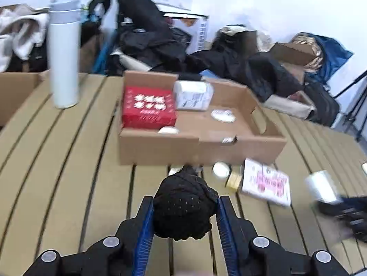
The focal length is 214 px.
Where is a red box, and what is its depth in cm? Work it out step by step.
Pixel: (148, 107)
Opposite edges: (122, 106), (175, 110)
Size in pixels = sqrt((175 - 122)^2 + (110 - 106)^2) = 53 px
True size ≈ 10.7 cm
Distance = focal length * true size / size in pixels = 214 * 10.7 / 53 = 43.2 cm
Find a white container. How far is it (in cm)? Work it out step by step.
Pixel: (192, 95)
Opposite edges: (193, 110), (194, 81)
Size in pixels = sqrt((194 - 193)^2 + (110 - 81)^2) = 29 px
True size ≈ 6.8 cm
Distance = focal length * true size / size in pixels = 214 * 6.8 / 29 = 50.2 cm
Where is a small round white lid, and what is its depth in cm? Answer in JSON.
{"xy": [221, 169], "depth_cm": 37.8}
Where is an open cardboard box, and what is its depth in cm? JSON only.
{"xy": [205, 148], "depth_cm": 35.1}
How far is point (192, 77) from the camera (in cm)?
54.7
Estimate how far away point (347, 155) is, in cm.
59.3
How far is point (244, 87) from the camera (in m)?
0.53
